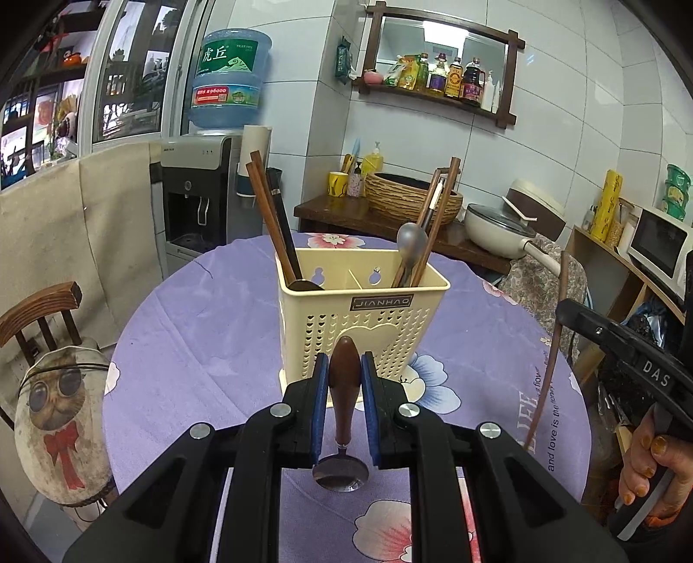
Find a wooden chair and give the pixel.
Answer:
(39, 315)

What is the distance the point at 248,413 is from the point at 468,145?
4.290ft

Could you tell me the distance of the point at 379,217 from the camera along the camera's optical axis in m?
0.942

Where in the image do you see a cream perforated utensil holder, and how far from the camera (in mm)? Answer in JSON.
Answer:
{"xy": [361, 320], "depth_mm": 207}

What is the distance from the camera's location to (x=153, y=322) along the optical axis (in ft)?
1.035

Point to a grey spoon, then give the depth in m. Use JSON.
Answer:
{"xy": [412, 238], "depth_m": 0.249}

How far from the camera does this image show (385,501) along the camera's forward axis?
0.608 ft

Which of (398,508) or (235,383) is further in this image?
(235,383)

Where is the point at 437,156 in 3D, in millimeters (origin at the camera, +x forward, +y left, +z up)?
(1085, -432, 639)

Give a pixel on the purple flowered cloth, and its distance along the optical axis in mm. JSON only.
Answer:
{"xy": [208, 346], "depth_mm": 307}

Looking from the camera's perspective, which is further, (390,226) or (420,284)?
(390,226)

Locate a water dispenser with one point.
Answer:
(203, 195)

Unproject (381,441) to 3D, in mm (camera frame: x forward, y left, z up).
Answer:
(67, -10, -43)

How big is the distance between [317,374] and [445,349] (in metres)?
0.324

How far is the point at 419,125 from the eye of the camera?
103.8 cm

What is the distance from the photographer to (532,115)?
0.823 m

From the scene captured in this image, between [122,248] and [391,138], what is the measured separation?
124.0cm

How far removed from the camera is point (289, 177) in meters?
0.935

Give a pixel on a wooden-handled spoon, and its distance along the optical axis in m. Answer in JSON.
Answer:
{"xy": [344, 381], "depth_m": 0.113}

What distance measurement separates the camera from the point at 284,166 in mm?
916

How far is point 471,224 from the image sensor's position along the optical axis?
838mm

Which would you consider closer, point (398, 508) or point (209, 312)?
point (398, 508)

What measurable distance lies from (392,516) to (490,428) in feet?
0.631
